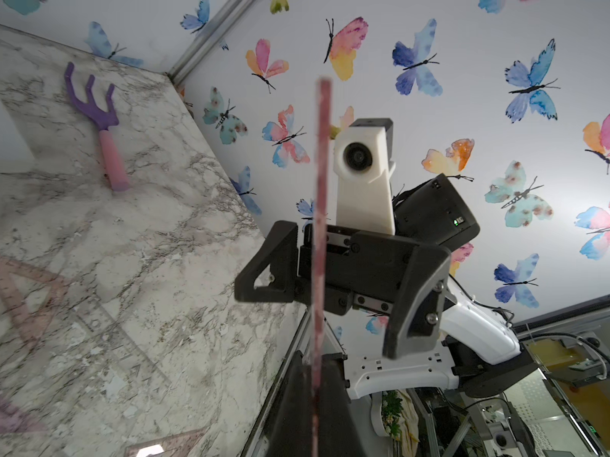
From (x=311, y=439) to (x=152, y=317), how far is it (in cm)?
41.4

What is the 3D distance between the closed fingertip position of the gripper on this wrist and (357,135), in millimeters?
124

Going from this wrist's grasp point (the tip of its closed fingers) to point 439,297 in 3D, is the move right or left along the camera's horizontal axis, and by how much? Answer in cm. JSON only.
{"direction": "right", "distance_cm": 7.2}

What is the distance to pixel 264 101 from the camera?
718mm

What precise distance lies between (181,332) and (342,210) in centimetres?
37.0

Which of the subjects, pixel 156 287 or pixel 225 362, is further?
pixel 225 362

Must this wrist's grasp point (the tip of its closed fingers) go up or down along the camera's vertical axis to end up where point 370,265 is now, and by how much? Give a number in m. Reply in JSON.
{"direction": "up", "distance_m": 0.028}

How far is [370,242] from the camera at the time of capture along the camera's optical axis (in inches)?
6.94

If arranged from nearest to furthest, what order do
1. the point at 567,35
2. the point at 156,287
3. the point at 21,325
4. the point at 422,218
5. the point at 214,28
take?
the point at 422,218 → the point at 21,325 → the point at 156,287 → the point at 567,35 → the point at 214,28

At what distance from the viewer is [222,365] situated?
1.510 ft

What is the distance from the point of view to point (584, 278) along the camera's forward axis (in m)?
0.605

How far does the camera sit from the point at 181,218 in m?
0.524

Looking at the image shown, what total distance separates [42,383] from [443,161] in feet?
2.564

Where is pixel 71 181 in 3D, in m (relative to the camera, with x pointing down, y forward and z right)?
(-0.064, 0.381, -0.339)

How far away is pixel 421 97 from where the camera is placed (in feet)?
2.007

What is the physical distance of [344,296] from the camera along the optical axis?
0.191 metres

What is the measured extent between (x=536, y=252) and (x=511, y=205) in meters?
0.132

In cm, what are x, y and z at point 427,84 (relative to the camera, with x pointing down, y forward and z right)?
(-31.7, 60.1, 29.0)

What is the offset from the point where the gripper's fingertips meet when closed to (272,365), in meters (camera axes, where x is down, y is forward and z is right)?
(0.233, 0.471, -0.073)

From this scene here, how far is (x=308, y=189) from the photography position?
29.61 inches

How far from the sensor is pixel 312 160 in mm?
726

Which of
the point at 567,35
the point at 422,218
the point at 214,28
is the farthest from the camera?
the point at 214,28

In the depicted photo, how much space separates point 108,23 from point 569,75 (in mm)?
919

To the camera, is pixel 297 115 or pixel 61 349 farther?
pixel 297 115

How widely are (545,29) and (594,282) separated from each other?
552mm

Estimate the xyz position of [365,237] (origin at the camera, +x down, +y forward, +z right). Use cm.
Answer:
(0.6, 17.8, 4.2)

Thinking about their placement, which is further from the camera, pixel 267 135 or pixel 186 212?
pixel 267 135
